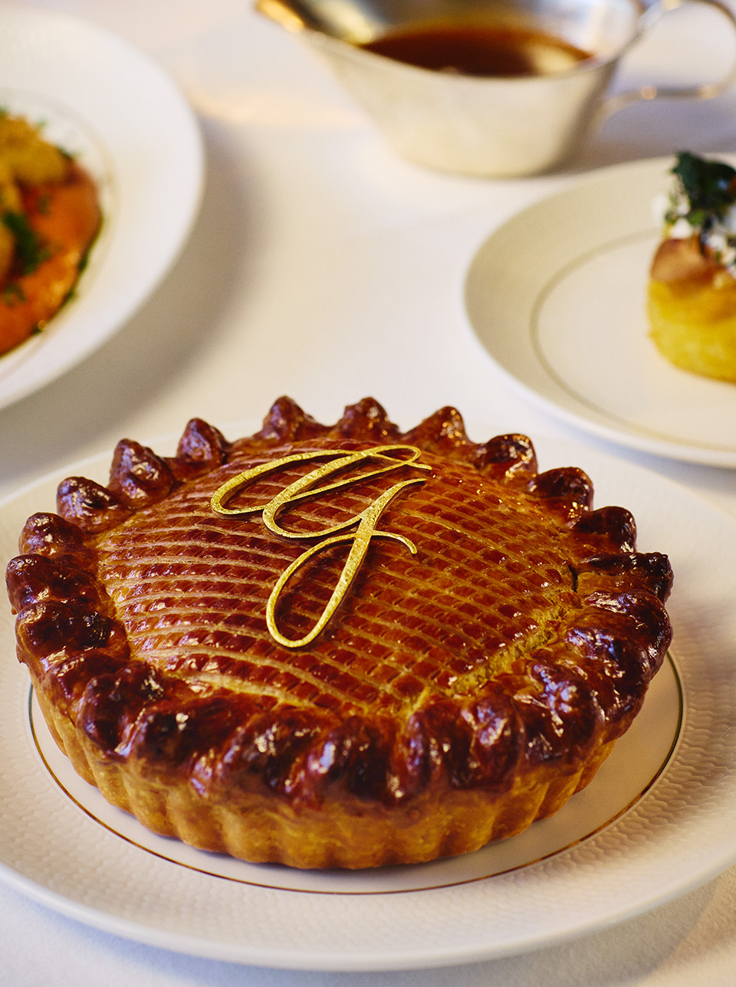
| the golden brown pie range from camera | 41 cm |
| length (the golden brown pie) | 18 cm |
